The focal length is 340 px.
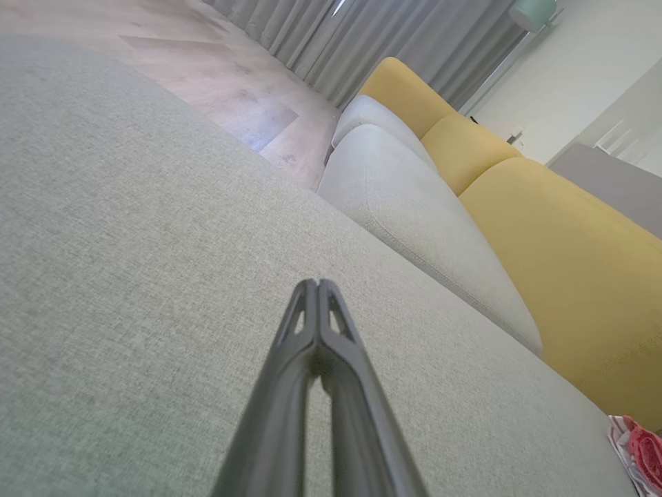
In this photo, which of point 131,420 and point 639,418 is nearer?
point 131,420

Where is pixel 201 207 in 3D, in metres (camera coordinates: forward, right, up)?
(0.233, -0.091, 0.029)

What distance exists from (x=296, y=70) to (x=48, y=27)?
2.640 metres

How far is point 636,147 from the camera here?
1.616 m

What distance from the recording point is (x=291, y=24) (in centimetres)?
320.1

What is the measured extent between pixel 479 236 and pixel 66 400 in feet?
3.580

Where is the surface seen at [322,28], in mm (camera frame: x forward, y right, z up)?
(3201, -85, 2061)

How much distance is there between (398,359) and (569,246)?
92.9 centimetres

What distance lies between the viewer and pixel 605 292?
78.0 centimetres

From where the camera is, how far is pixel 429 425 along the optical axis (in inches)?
8.69

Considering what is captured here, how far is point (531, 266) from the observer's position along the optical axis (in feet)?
3.323

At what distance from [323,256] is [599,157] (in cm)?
174.8

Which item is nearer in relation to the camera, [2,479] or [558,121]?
[2,479]

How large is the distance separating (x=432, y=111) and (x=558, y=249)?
1966mm

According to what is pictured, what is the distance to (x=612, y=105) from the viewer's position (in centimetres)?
162.6

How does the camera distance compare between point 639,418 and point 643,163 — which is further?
point 643,163

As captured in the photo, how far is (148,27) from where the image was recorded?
161.6 cm

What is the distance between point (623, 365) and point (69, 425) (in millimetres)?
923

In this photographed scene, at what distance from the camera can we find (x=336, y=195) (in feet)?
2.672

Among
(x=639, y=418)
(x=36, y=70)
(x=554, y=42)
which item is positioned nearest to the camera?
(x=36, y=70)

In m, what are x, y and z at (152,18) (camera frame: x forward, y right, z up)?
(1.750, -0.948, 1.224)

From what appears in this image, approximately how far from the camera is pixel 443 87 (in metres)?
3.355

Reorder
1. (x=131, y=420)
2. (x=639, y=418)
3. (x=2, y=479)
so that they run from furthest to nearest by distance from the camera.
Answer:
(x=639, y=418), (x=131, y=420), (x=2, y=479)
